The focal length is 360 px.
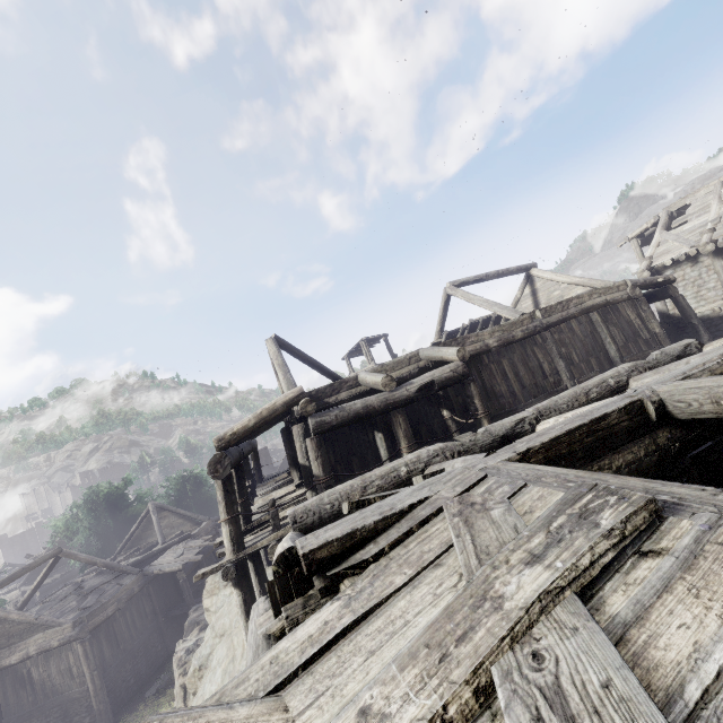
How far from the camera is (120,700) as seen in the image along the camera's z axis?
1784 centimetres

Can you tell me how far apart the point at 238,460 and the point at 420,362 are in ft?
21.1

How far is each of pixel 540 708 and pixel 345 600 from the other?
165 cm

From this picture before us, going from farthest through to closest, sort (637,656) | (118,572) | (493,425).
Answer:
(118,572) > (493,425) > (637,656)

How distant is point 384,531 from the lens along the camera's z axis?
3242 millimetres

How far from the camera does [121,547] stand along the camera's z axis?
31.2 m

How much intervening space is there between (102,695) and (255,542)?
56.3 feet

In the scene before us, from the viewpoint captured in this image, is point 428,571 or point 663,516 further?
point 428,571

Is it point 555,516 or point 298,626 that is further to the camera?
point 298,626

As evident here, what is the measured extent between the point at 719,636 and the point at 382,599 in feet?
5.61

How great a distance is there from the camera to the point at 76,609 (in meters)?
18.5

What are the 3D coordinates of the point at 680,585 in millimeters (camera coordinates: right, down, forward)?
(1313, 923, 1487)

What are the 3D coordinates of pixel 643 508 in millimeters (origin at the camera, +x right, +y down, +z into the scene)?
(1432, 749, 1837)

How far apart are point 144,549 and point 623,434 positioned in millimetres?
34844

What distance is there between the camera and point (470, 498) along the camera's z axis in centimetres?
298

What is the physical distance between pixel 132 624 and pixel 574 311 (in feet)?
90.1

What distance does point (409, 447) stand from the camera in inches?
364

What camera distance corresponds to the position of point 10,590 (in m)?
39.1

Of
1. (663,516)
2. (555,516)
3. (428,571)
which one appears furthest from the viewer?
(428,571)

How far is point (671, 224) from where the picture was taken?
20594mm

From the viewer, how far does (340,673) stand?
80.2 inches

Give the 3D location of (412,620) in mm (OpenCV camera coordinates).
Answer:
(302, 1521, 2121)

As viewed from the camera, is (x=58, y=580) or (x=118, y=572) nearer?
(x=118, y=572)
